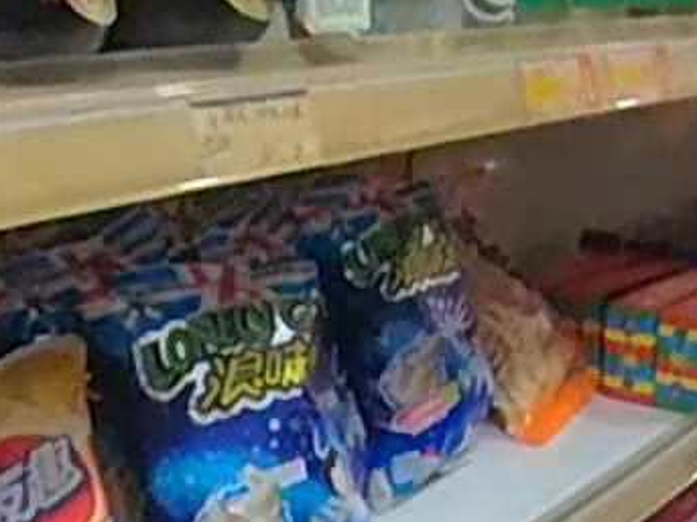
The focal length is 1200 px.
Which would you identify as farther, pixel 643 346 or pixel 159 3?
pixel 643 346

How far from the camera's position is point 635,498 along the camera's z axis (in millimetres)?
994

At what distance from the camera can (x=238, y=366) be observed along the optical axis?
666 millimetres

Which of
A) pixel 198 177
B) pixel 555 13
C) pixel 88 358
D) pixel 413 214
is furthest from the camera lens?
pixel 413 214

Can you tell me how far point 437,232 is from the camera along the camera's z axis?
38.88 inches

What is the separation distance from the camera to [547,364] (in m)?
1.09

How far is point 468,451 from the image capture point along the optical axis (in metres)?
0.96

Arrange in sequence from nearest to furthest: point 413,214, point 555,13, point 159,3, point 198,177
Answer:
point 198,177 < point 159,3 < point 555,13 < point 413,214

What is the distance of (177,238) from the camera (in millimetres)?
827

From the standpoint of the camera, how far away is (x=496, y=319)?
1050 mm

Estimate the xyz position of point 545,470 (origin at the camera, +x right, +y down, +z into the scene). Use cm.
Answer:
(16.6, 17.6, 100.2)

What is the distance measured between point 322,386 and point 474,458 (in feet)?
0.59

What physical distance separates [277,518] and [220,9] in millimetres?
275

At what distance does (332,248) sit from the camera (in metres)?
0.89

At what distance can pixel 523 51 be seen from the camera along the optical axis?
2.430ft

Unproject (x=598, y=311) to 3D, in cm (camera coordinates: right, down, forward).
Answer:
(23.5, 4.8, 113.3)

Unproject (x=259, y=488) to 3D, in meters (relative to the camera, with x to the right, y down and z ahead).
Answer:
(-0.049, 0.125, 0.655)

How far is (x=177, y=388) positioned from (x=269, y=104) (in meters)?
0.18

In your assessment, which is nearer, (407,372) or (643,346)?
(407,372)

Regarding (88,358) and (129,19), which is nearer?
(129,19)

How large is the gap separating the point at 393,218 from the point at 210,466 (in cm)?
34.1

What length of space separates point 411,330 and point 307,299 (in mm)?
197

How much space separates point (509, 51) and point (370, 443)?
0.31 meters
